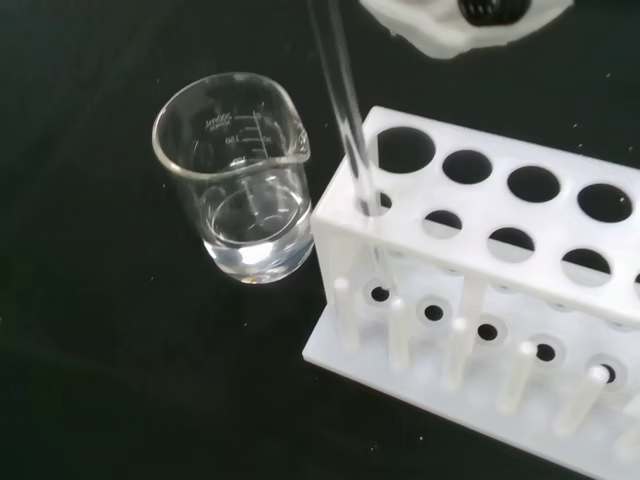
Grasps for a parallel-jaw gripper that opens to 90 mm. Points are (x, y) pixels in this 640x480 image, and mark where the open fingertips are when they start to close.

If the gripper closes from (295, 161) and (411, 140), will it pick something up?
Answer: Yes

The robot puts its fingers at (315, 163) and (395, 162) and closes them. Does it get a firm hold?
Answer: Yes

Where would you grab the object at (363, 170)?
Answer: [[318, 156], [387, 141]]

